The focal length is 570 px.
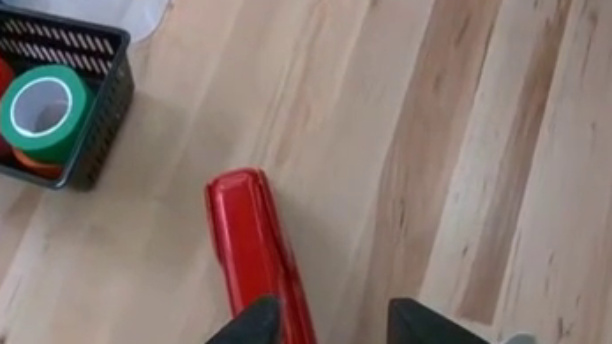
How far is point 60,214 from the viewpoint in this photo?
39.2 centimetres

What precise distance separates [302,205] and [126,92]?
0.489 ft

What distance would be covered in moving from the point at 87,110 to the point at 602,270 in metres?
0.333

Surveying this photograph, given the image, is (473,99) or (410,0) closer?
(473,99)

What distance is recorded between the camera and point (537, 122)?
1.256ft

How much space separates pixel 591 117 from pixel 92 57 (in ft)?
1.111

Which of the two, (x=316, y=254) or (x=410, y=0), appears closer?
(x=316, y=254)

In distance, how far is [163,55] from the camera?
0.432m

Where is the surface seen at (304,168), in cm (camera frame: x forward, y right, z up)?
(38.7, -0.2, 0.2)

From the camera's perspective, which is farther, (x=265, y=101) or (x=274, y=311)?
(x=265, y=101)

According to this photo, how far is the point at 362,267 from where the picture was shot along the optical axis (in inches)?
14.06

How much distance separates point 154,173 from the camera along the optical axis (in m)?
0.396

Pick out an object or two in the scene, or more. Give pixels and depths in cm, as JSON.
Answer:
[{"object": "stapler", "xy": [254, 249], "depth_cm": 31.4}]

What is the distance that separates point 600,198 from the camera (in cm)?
35.9

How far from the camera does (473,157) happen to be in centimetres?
37.8

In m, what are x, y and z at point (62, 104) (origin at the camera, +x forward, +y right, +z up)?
(0.371, -0.159, 0.043)

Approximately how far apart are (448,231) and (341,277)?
0.240ft

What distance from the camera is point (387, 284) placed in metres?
0.351
